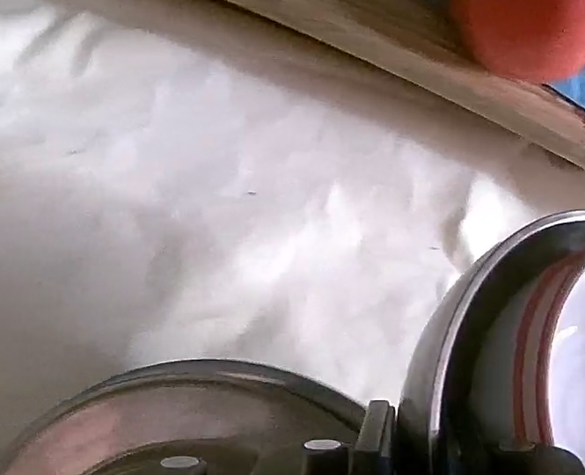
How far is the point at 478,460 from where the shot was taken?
10.4cm

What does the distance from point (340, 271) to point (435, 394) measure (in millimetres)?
137

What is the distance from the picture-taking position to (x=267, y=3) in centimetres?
23.5

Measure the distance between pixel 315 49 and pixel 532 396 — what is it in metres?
0.205

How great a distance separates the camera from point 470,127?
301 mm

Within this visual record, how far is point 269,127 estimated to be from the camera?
27.8 centimetres

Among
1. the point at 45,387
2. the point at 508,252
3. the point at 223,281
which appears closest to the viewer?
the point at 508,252

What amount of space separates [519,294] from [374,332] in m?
0.121

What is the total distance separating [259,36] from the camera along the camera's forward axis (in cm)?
28.5

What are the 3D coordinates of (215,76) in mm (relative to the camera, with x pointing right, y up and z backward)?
(-34, 68, -277)

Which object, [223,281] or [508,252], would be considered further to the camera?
[223,281]

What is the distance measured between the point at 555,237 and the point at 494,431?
2.07 inches

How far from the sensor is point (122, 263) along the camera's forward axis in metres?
0.237

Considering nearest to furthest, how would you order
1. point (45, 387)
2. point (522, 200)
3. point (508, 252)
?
point (508, 252)
point (45, 387)
point (522, 200)

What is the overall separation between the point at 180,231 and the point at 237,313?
0.038 meters

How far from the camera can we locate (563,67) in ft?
0.753

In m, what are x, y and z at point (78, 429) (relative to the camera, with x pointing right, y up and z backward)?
(-0.061, -0.052, -0.172)

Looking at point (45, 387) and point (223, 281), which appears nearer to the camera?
point (45, 387)

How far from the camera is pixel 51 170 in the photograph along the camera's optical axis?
243mm

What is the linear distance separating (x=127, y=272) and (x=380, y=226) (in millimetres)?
109

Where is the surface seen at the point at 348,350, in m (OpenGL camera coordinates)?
(0.021, -0.043, -0.252)

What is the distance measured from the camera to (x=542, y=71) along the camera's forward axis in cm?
23.3
